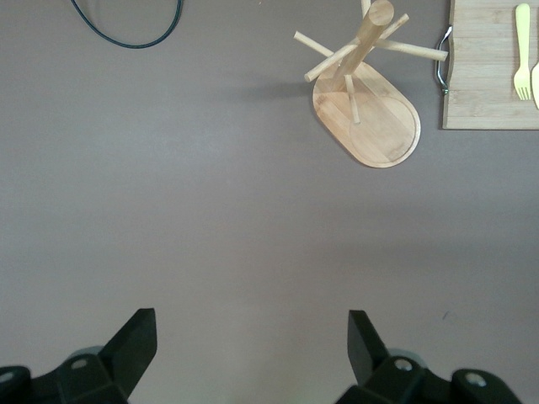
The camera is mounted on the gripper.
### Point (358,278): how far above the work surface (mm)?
roughly 0 millimeters

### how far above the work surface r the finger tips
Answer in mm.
roughly 467 millimeters

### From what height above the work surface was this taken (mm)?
roughly 623 millimeters

